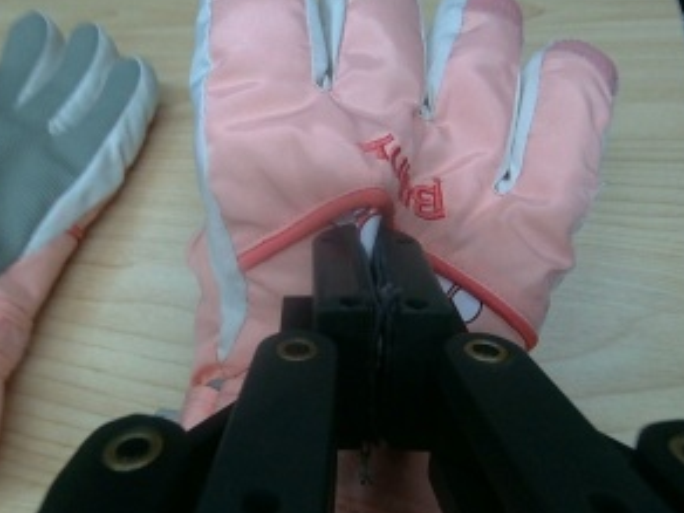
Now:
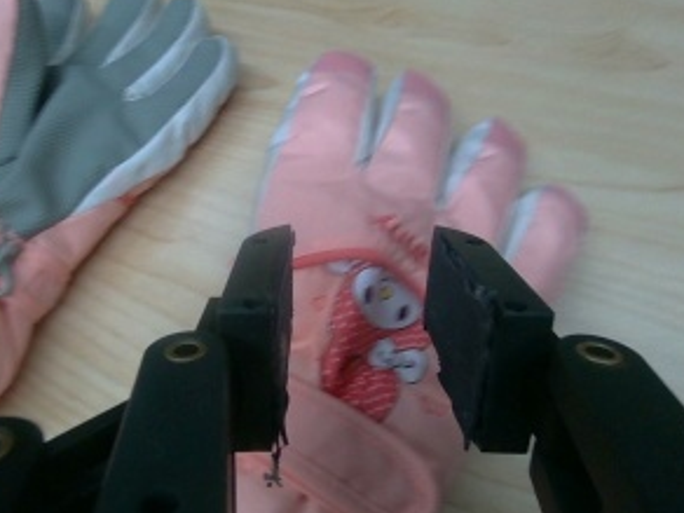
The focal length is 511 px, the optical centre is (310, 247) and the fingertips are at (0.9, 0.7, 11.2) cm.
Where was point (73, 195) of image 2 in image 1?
[19, 236]
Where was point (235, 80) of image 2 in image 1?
[158, 98]
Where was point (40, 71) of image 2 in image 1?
out of view
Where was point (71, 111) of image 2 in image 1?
out of view
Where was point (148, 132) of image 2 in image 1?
[83, 159]
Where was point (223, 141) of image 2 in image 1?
[160, 158]
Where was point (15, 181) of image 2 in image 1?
out of view
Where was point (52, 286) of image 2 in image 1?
[17, 336]
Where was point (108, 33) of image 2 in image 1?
[14, 75]
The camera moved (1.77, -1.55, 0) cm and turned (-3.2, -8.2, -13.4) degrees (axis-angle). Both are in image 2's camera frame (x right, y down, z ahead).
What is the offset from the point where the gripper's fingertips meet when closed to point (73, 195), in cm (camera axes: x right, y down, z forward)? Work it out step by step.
Match in image 1: (19, 236)
Lens distortion: small
Without the rotation = (19, 236) rotated by (3.2, 8.2, 13.4) degrees = (120, 154)
Shift in x = 120 - 73 = 47 px
Pixels from centre = 120 - 310 = -190 px
Depth = (focal length × move right - pixels from centre × move ahead) / shift = (511 × 1.77 - (-190) × 0) / 47 = (904.47 - 0) / 47 = 904.47 / 47 = 19.2 cm
Right of the camera = (x - centre x) × depth / focal length = (73 - 310) × 19.2 / 511 = -8.9 cm
Down from the camera = (y - centre y) × depth / focal length = (195 - 247) × 19.2 / 511 = -2.0 cm
Offset = (right, down, depth) - fingertips = (-8.9, -2.0, 19.2) - (0.9, 0.7, 11.2) = (-9.8, -2.7, 8.0) cm
Would the fingertips close on that exact spot? no
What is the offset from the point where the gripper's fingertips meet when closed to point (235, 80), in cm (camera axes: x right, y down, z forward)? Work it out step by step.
Match in image 1: (158, 98)
Lens distortion: small
Without the rotation = (158, 98) rotated by (3.2, 8.2, 13.4) degrees = (273, 48)
Shift in x = 273 - 235 = 38 px
Pixels from centre = 273 - 310 = -37 px
Depth = (focal length × move right - pixels from centre × move ahead) / shift = (511 × 1.77 - (-37) × 0) / 38 = (904.47 - 0) / 38 = 904.47 / 38 = 23.8 cm
Right of the camera = (x - centre x) × depth / focal length = (235 - 310) × 23.8 / 511 = -3.5 cm
Down from the camera = (y - centre y) × depth / focal length = (80 - 247) × 23.8 / 511 = -7.8 cm
Offset = (right, down, depth) - fingertips = (-3.5, -7.8, 23.8) - (0.9, 0.7, 11.2) = (-4.4, -8.5, 12.6) cm
Would the fingertips close on that exact spot? no
